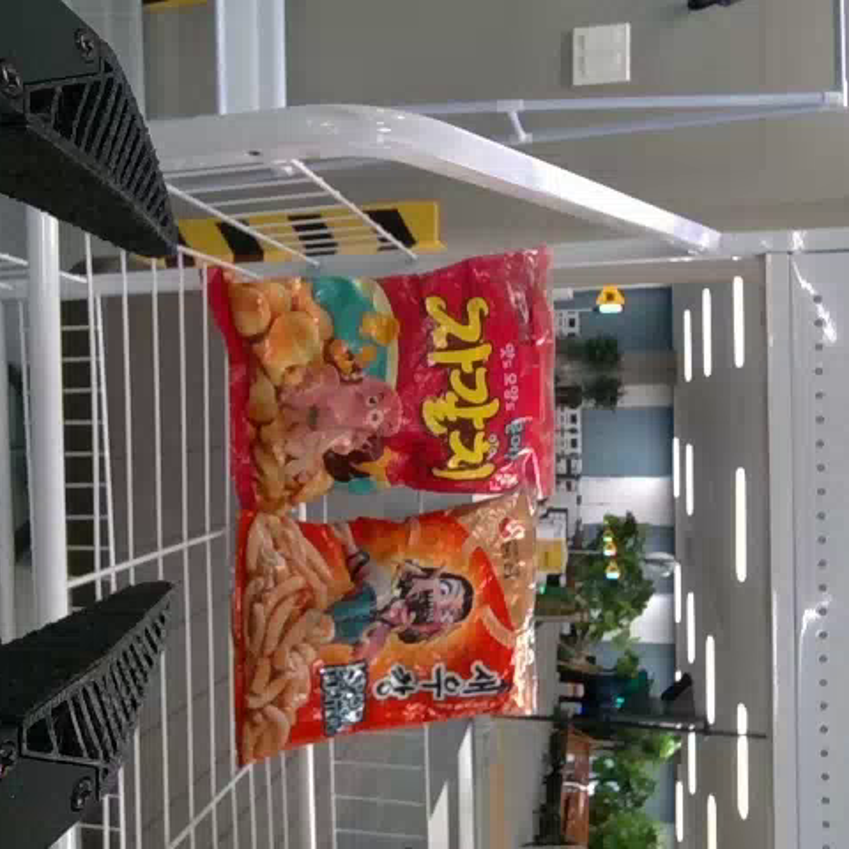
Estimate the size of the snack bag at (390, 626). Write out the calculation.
Actual span ≈ 20.0 cm
Edge pixels: (234, 638), (531, 617)
Span in the image = sqrt((531 - 234)^2 + (638 - 617)^2) = 298 px
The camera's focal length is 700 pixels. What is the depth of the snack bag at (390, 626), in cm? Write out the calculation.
Distance = focal length * actual span / span in the image = 700 * 20.0 / 298 = 47.0 cm
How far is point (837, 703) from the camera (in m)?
0.460
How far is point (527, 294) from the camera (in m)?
0.469
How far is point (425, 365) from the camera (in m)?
0.439
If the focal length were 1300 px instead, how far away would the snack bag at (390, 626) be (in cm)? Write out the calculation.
Distance = focal length * actual span / span in the image = 1300 * 20.0 / 298 = 87.2 cm
